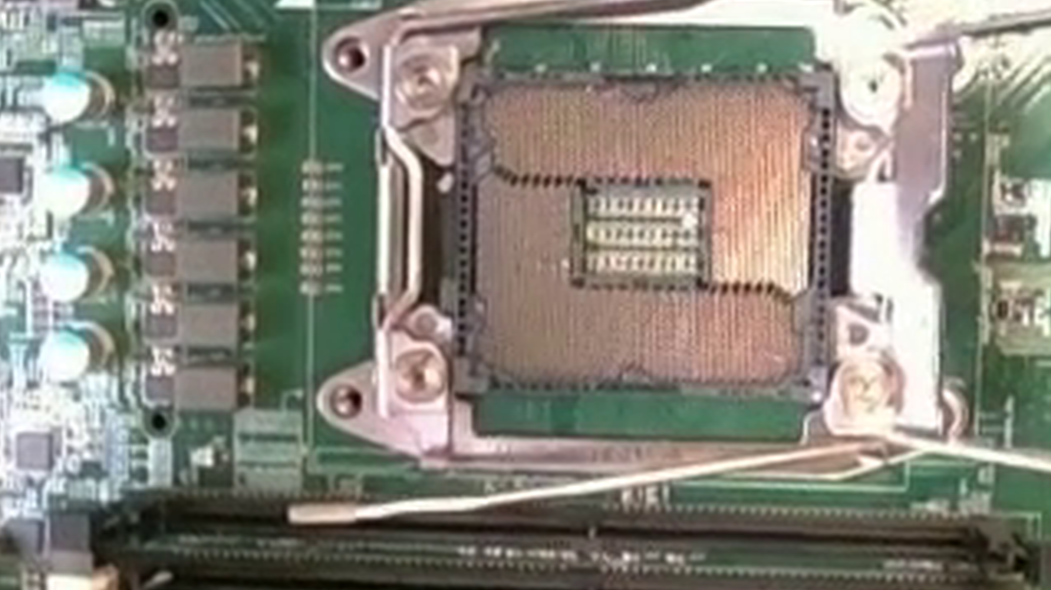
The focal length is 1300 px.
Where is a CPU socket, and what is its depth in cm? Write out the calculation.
Position in the image: (624, 225)
Edges: (380, 219), (924, 219)
Span in the image = 924 - 380 = 544 px
Actual span ≈ 8.4 cm
Depth = focal length · actual span / span in the image = 1300 · 8.4 / 544 = 20.1 cm
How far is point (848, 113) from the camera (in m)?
0.200
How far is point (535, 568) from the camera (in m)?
0.210
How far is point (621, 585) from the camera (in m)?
0.207
